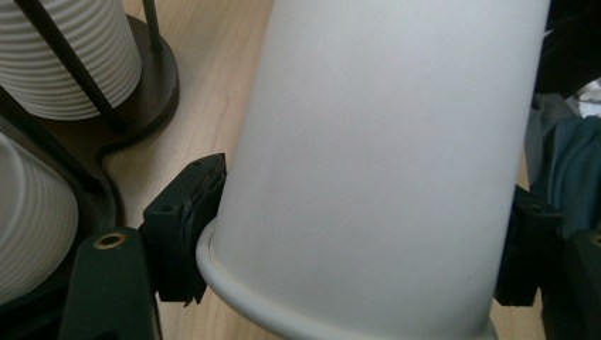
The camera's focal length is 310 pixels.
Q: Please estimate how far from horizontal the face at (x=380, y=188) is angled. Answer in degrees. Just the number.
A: 29
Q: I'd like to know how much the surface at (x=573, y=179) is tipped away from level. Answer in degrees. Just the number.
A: 48
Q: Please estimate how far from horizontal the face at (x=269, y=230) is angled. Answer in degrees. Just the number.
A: 46
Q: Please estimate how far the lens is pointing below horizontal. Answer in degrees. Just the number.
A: 64
